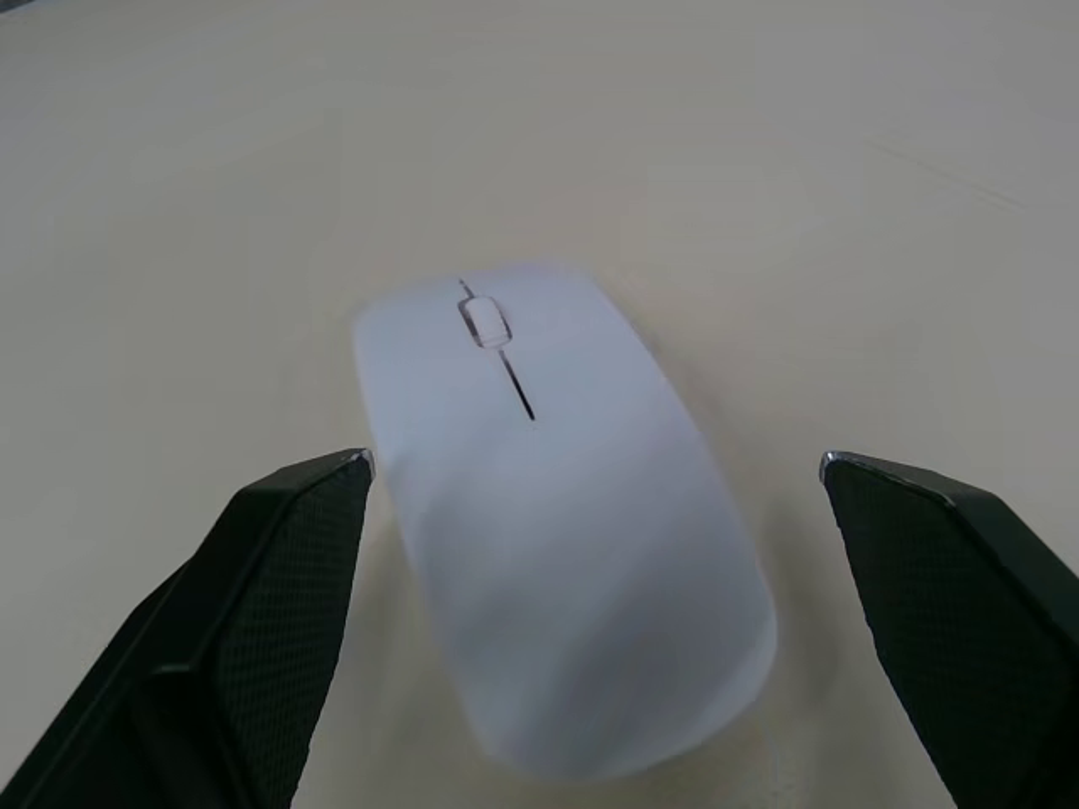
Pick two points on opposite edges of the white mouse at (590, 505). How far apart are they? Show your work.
True size: about 5.1 cm
Edge pixels: (413, 569), (712, 462)
Size in pixels = sqrt((712 - 413)^2 + (569 - 462)^2) = 318 px
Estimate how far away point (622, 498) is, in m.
0.097
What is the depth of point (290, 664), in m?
0.069
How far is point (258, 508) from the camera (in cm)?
7.2
